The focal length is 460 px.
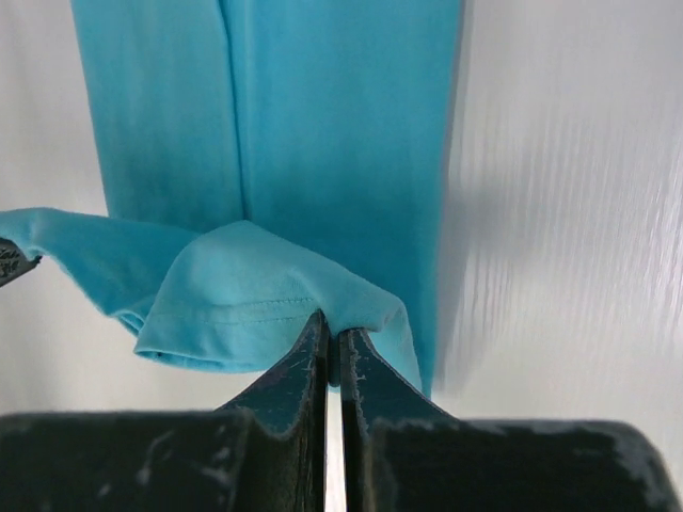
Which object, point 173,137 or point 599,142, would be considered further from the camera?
point 173,137

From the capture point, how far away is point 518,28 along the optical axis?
0.170 m

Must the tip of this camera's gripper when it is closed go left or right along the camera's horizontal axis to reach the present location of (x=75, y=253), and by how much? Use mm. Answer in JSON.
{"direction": "left", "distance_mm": 107}

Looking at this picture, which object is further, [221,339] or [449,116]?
[449,116]

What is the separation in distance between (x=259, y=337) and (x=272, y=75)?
126mm

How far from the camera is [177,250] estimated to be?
0.200m

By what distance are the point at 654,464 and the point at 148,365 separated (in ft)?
1.137

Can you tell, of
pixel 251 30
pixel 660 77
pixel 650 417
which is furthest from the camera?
pixel 251 30

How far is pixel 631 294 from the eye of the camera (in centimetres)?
17.8

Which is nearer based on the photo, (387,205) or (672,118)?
(672,118)

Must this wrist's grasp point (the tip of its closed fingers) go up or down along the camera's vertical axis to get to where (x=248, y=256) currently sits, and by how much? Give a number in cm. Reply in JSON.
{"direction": "up", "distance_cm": 2.1}

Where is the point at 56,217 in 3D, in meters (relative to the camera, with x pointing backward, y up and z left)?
(-0.196, 0.017, 0.121)

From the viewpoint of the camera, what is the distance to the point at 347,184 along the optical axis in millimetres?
216

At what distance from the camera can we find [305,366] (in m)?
0.098

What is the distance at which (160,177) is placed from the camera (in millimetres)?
266

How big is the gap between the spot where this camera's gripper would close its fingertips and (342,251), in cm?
8.1

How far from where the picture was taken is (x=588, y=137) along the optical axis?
0.556ft

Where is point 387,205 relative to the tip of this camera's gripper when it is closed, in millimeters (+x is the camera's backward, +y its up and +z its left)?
(-62, 45, -23)

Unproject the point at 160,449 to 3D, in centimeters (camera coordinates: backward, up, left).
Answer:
(-3.3, -1.4, 1.3)

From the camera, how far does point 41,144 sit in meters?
0.315

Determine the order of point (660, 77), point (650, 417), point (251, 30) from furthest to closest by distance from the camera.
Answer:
point (251, 30), point (650, 417), point (660, 77)

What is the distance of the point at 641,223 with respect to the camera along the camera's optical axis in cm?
17.0

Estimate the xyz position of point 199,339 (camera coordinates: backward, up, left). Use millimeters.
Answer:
(-166, -30, 51)

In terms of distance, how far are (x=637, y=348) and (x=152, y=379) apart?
304mm

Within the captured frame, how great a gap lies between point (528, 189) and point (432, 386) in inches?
4.25

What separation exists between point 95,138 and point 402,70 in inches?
7.89

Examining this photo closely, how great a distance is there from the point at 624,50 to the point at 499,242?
0.082 metres
